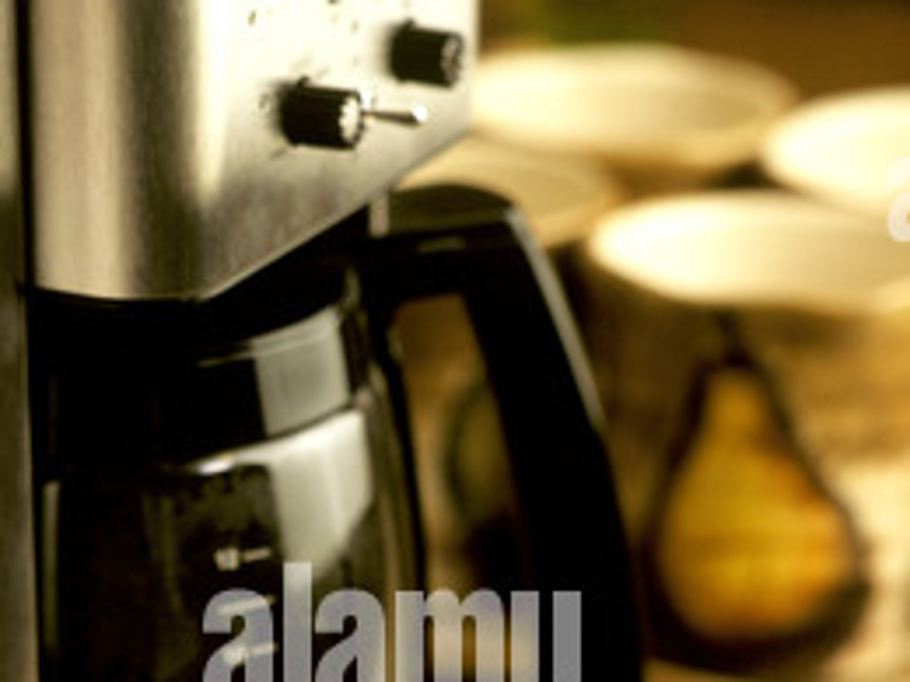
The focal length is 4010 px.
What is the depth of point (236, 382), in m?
0.938
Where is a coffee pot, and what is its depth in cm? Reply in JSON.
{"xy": [327, 519], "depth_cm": 96.3}
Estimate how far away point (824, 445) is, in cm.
119.6
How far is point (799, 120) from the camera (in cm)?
134.5
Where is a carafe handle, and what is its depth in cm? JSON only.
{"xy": [540, 473], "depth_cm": 104.1}
